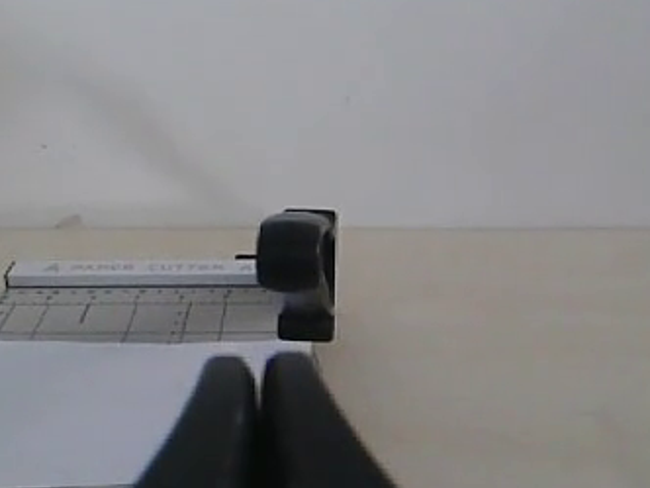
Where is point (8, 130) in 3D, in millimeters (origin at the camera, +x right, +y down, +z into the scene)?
(-228, -82, 680)

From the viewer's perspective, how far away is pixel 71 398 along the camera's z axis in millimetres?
457

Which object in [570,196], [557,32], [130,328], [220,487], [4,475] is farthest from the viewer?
[570,196]

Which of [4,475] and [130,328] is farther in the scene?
[130,328]

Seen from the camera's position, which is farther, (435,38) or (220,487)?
(435,38)

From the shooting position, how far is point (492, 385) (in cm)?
53.0

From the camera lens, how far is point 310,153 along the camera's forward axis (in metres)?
0.680

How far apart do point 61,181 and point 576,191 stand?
36.8 centimetres

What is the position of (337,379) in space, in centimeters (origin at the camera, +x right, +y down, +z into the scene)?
(0.7, 7.3, 53.6)

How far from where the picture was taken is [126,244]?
69.0 cm

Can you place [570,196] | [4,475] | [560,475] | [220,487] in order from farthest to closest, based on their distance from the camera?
[570,196]
[560,475]
[4,475]
[220,487]

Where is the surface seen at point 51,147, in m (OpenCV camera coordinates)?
(-0.198, -0.069, 0.686)

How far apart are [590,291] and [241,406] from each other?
544 millimetres

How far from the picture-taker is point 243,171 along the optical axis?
2.257 feet

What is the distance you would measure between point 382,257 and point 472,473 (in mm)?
221

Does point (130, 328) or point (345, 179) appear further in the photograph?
point (345, 179)

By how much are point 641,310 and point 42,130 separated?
41.7 centimetres

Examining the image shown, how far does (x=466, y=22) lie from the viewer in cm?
63.1

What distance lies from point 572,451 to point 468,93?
265 millimetres

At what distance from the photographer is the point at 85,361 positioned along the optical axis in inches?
18.98

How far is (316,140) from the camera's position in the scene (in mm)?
674

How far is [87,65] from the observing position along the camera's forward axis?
2.149 ft

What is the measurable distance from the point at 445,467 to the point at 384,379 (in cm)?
7.5
